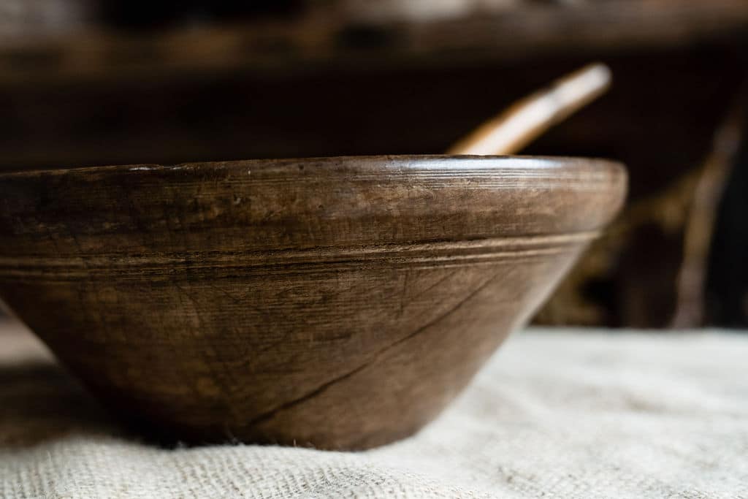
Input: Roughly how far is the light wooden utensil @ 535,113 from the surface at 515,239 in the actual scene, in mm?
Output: They're about 128 millimetres apart.
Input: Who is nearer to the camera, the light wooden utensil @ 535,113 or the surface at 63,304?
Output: The surface at 63,304 is closest.
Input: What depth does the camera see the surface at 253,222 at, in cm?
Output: That's 35.0 centimetres.
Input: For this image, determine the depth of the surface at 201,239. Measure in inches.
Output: That's 13.9 inches.
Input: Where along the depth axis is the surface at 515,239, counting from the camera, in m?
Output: The surface at 515,239 sits about 0.380 metres away.
